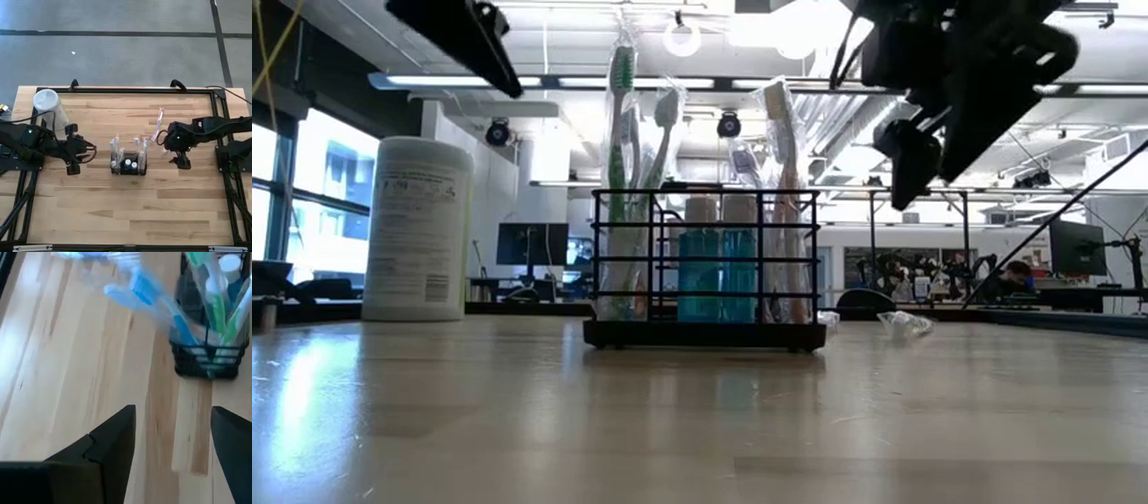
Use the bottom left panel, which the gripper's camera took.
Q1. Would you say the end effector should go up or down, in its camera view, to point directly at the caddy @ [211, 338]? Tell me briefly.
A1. Up in the wrist-cam view.

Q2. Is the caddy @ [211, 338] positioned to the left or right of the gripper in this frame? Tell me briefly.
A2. Hmm, right.

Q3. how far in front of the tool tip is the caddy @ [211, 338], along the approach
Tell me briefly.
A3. 133 mm ahead.

